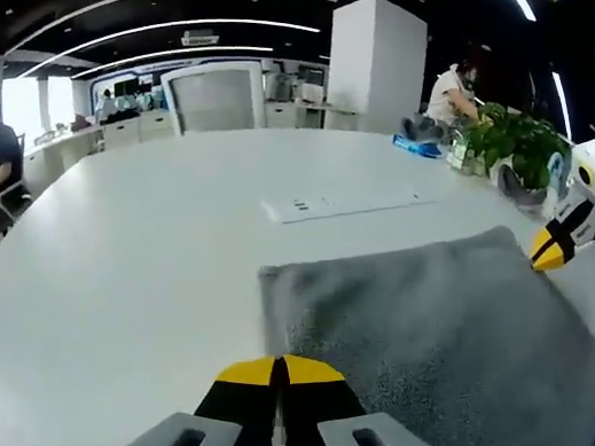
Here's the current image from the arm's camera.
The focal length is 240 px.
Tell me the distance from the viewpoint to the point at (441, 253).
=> About 0.184 meters.
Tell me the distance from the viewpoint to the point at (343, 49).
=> About 3.024 meters.
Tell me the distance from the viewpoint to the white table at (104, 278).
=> About 0.155 meters.
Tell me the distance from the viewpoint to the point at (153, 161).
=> About 0.439 meters.
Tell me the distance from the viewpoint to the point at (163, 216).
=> About 0.246 meters.
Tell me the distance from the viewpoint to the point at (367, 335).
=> About 0.127 meters.
